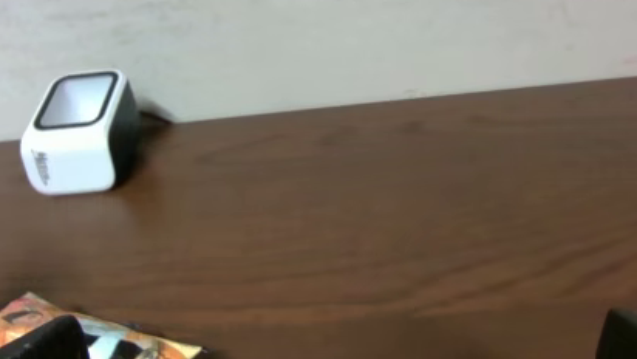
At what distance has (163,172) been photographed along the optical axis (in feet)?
1.688

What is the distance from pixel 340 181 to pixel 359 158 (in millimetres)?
44

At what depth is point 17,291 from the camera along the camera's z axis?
381mm

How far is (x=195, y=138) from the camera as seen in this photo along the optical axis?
1.887 ft

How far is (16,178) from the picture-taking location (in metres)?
0.543

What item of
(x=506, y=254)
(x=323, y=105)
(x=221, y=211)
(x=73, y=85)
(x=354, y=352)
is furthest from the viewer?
(x=323, y=105)

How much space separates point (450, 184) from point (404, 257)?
0.103 m

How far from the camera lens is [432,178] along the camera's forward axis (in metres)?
0.447

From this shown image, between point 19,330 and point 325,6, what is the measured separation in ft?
1.383

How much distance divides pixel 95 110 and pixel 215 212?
0.542 ft

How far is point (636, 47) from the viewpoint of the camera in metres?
0.562

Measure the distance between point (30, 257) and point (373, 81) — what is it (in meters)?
0.389

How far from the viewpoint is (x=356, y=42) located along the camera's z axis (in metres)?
0.565

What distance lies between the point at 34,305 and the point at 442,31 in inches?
18.35

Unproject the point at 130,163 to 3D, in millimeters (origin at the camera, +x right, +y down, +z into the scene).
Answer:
(-195, -17, 529)

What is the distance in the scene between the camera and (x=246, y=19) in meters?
0.555

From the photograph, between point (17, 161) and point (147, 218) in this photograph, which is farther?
point (17, 161)

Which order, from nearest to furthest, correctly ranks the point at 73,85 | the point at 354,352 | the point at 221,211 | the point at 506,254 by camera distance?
the point at 354,352 → the point at 506,254 → the point at 221,211 → the point at 73,85

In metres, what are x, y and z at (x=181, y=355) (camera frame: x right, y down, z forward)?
(-0.072, 0.093, 0.269)

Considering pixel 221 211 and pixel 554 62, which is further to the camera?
pixel 554 62

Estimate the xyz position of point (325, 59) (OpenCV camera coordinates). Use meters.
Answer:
(0.008, -0.137, 0.575)

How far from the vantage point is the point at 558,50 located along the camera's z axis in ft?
1.854

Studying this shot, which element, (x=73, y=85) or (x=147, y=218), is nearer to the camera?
(x=147, y=218)
